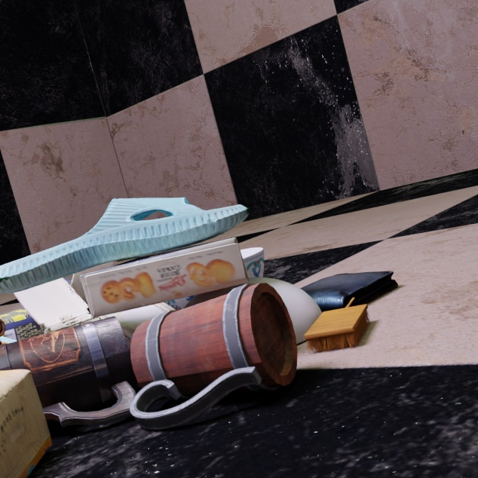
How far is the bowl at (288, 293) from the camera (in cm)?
69.6
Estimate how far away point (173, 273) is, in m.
0.647
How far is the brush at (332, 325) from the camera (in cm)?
64.1
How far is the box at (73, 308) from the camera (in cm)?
76.8
